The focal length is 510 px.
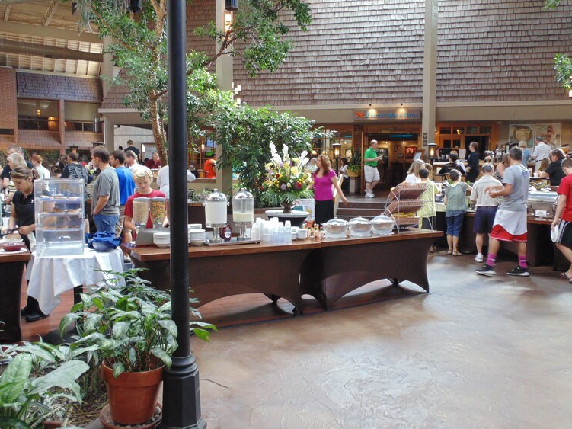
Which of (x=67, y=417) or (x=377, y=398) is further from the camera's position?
(x=377, y=398)

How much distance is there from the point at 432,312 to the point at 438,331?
562 mm

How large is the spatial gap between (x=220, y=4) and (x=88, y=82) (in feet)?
42.6

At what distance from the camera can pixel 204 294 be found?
4137 mm

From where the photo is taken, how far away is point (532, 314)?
4702 mm

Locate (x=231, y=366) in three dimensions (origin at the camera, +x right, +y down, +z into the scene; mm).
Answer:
(-373, 1049, 3512)

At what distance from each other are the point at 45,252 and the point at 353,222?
2776 millimetres

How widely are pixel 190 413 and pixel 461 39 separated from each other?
14.5m

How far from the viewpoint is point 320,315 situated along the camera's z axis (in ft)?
15.4

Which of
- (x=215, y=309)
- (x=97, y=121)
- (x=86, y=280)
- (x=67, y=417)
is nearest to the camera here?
(x=67, y=417)

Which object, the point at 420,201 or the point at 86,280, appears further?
the point at 420,201

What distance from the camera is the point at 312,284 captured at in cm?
499

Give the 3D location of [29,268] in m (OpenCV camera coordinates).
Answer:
(-2.46, 0.52, 4.93)

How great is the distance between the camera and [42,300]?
12.3 ft

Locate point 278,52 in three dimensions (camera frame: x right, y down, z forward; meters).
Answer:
(-0.14, -3.01, 9.45)

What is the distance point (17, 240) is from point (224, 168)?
22.1 feet

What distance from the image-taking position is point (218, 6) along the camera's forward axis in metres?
11.5

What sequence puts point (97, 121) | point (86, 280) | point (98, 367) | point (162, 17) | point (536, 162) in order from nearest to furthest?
point (98, 367)
point (86, 280)
point (162, 17)
point (536, 162)
point (97, 121)

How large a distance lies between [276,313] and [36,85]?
66.0 feet

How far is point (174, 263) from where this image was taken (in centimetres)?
256

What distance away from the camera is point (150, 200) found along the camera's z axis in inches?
173

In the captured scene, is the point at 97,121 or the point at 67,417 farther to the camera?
the point at 97,121

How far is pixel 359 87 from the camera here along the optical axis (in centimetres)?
1471
